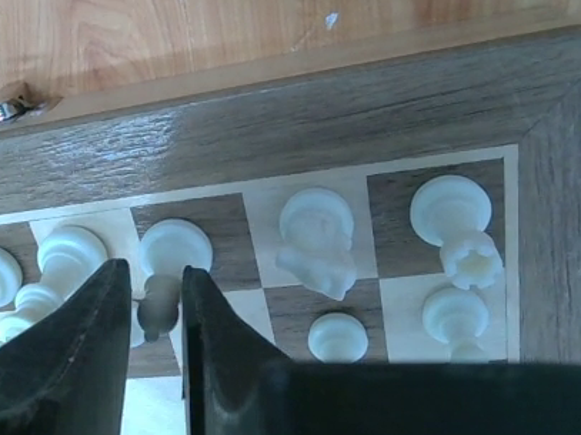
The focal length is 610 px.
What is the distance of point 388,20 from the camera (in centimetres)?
16.0

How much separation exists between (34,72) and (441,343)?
0.137 m

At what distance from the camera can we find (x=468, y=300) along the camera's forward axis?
166mm

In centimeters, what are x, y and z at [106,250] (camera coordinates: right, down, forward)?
(-5.1, 0.9, 16.5)

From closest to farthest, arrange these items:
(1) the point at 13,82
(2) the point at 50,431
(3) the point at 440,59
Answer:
(2) the point at 50,431 → (3) the point at 440,59 → (1) the point at 13,82

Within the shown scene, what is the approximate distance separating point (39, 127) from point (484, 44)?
107mm

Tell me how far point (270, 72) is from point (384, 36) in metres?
0.031

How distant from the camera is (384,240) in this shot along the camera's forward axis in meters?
0.162

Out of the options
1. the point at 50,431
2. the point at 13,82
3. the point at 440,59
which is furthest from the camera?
the point at 13,82

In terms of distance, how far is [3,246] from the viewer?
0.546 ft

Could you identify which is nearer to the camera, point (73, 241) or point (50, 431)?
point (50, 431)

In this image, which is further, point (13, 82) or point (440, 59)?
point (13, 82)

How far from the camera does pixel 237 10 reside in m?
0.158

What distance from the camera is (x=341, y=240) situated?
0.478 ft

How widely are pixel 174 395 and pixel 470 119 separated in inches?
4.66

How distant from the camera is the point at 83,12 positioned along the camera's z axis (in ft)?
0.518

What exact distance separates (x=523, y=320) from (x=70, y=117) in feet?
0.422

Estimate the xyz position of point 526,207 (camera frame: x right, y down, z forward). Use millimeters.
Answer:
(54, -3, 157)

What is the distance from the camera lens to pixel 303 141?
5.89 inches

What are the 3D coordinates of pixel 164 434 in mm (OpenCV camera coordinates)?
(-42, 72, 200)

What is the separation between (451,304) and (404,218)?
26mm

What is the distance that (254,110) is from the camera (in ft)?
0.479
